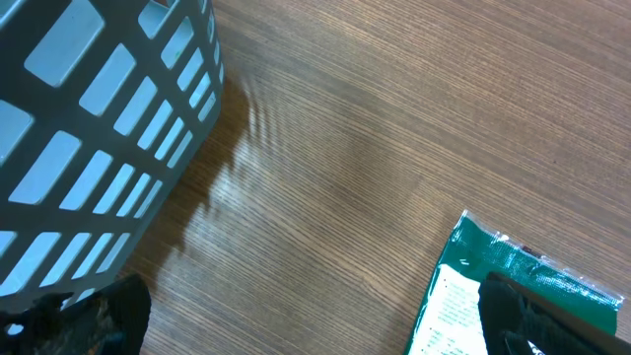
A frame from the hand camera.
To point the jaws dead-on at the grey basket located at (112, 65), how much should they move horizontally and vertically in the gripper's frame?
(A) right: 2.9 inches, up: 2.3 inches (B) left: 2.9 inches, down: 2.3 inches (C) right: 2.9 inches, down: 2.3 inches (D) left: 2.9 inches, up: 2.3 inches
(D) left: 2.9 inches, up: 2.3 inches
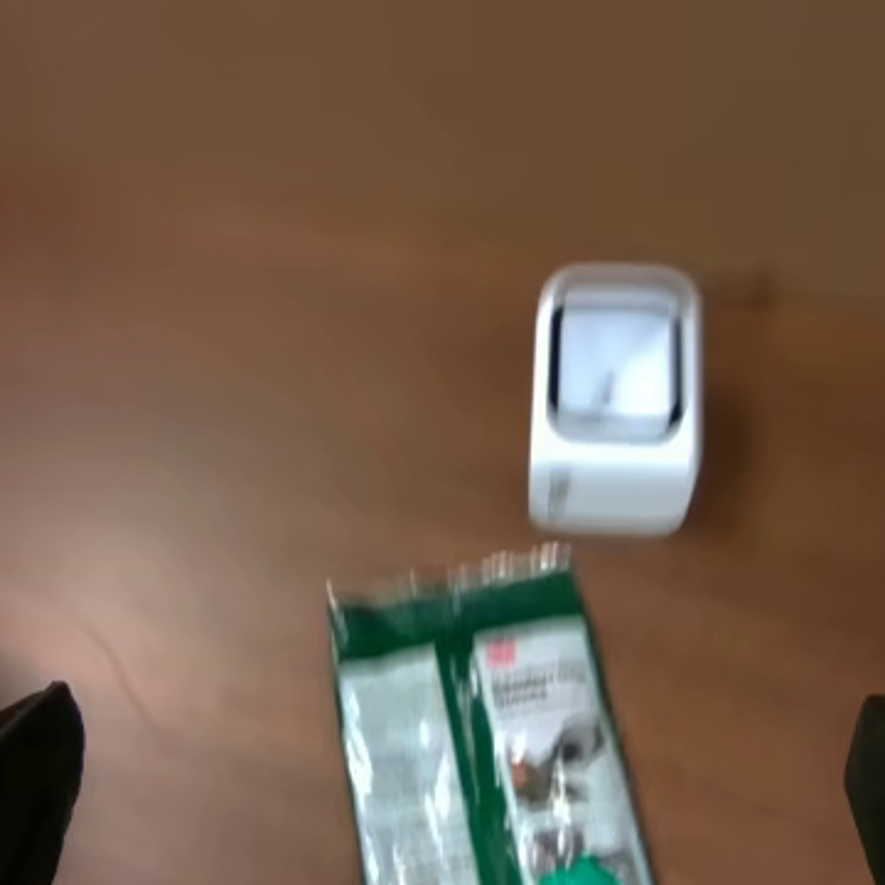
To point the jaws dead-on at the green packet, how much should they move horizontally and vertically in the gripper's frame?
(A) right: 0.3 inches, up: 9.0 inches (B) right: 0.3 inches, down: 9.0 inches
(B) right: 0.3 inches, down: 9.0 inches
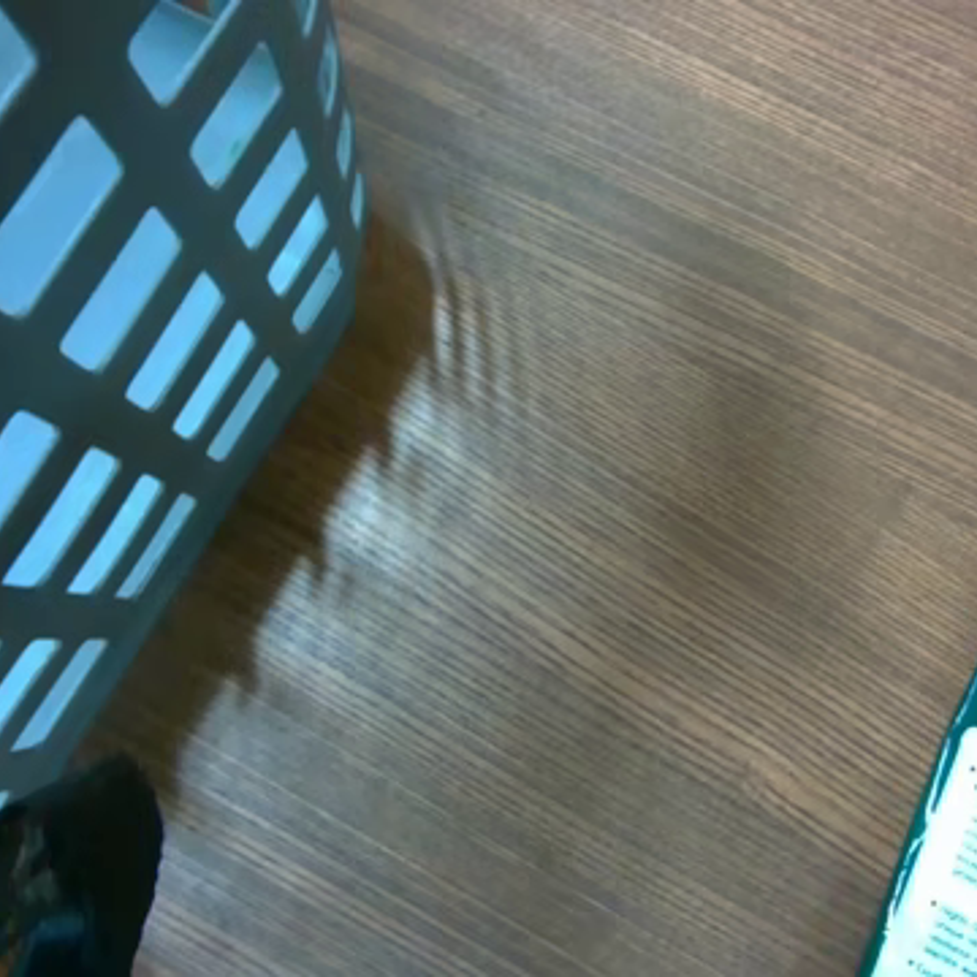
To point the jaws dead-on at the grey basket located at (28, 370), how much should they move horizontally and vertically in the gripper's frame?
(A) left: 3.9 inches, down: 1.0 inches (B) right: 3.9 inches, down: 1.0 inches (C) right: 3.9 inches, up: 1.0 inches (D) left: 3.9 inches, up: 1.0 inches
(D) left: 3.9 inches, up: 1.0 inches
